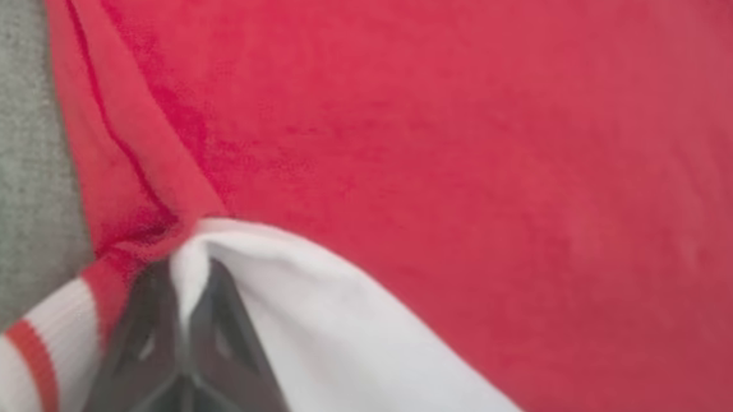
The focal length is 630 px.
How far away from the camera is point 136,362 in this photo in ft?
0.239

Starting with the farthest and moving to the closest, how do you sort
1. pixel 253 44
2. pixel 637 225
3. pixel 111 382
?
pixel 637 225
pixel 253 44
pixel 111 382

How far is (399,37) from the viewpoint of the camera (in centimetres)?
12.7

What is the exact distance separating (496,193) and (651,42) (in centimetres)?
6.9

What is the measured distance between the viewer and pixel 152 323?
0.260 ft

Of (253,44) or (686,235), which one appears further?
(686,235)

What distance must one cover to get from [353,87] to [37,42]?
59 mm

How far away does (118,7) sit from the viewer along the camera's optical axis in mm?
90

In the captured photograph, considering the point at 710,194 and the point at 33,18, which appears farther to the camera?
the point at 710,194

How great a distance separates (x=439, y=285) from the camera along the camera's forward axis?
0.415ft

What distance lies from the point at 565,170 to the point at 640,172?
2.3 centimetres

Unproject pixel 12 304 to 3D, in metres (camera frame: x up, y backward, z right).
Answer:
(-0.013, -0.074, -0.046)

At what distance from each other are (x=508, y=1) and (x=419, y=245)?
0.059 metres

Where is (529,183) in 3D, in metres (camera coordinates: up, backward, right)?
(0.005, -0.140, 0.032)

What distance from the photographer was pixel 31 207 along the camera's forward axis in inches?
2.97

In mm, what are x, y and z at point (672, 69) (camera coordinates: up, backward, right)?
(34, -176, 74)

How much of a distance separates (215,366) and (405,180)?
0.061 m

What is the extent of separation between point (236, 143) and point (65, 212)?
0.034m

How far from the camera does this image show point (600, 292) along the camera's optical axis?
14.9 cm

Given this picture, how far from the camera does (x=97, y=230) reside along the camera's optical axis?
0.276ft

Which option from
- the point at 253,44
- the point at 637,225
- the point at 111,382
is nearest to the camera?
the point at 111,382

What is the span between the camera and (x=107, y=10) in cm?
8.8
